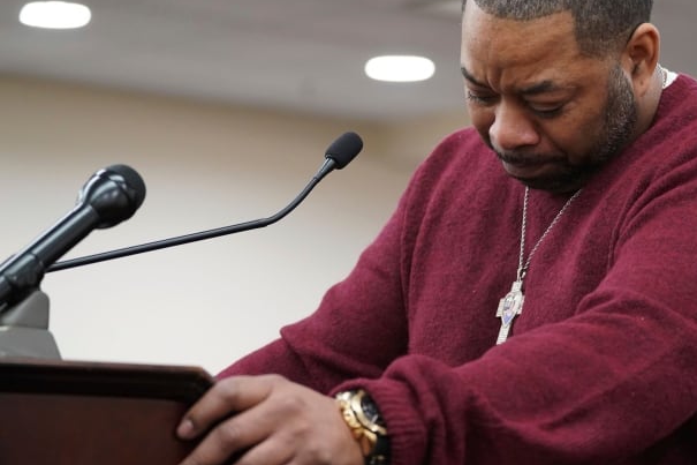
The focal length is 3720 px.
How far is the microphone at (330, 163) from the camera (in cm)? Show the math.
Edge pixels: (47, 272), (357, 133)
Physical size across the view ≈ 28.6 cm
Apparent size = √((357 - 47)² + (272 - 133)²) = 340 px
Distance = focal length · physical size / apparent size = 3720 · 28.6 / 340 = 312.9 cm
